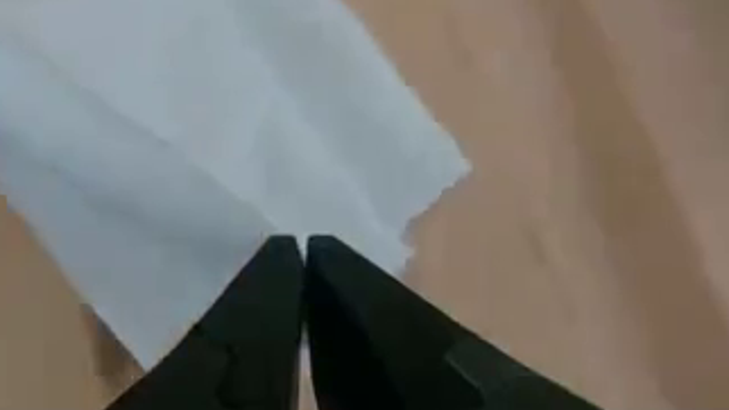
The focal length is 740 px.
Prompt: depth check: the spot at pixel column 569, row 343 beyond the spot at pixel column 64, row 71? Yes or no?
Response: Yes.

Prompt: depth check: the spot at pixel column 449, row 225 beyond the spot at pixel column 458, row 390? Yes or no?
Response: Yes.

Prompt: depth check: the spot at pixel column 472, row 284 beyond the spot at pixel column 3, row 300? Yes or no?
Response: Yes.

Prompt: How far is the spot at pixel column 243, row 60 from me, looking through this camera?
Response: 21.1 cm.

